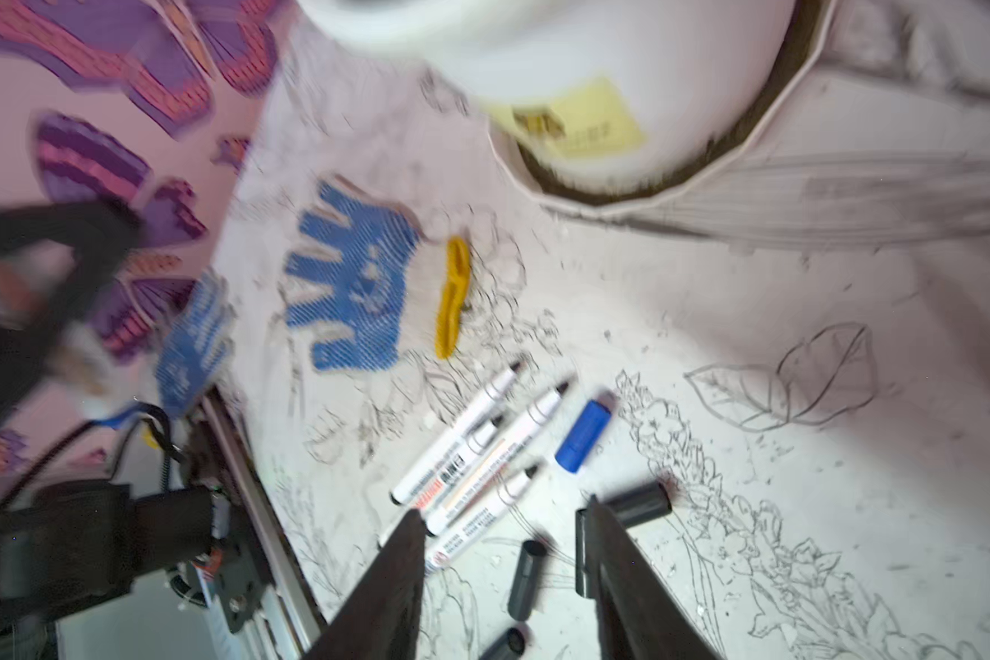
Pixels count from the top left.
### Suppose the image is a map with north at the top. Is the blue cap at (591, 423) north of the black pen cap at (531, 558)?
Yes.

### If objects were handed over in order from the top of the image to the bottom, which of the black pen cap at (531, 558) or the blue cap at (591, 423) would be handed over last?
The black pen cap.

